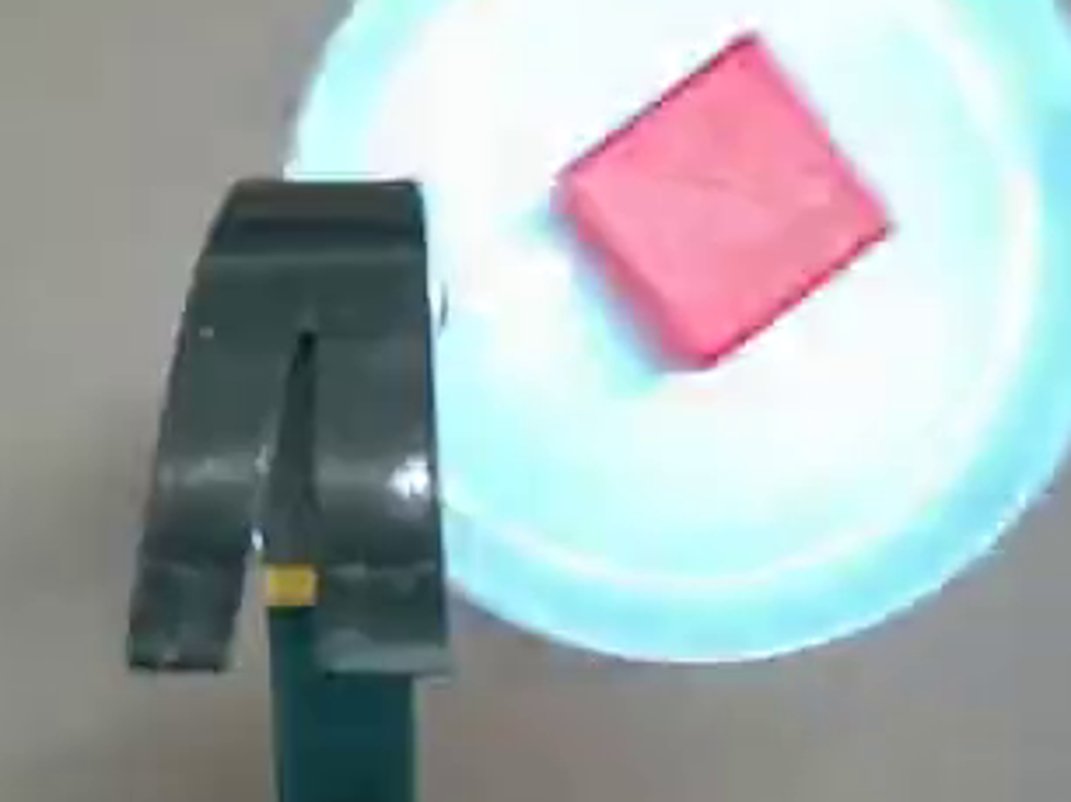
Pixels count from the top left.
<question>How long would a straight line from the dark-green-handled metal hammer at (351, 800) to the small red wooden cube at (726, 204) be?</question>
<answer>About 18.1cm.</answer>
<question>Please work out how wide the small red wooden cube is.</question>
<answer>About 5.1cm.</answer>
<question>Of the two, the small red wooden cube and the dark-green-handled metal hammer, which one is farther back?</question>
<answer>The small red wooden cube.</answer>
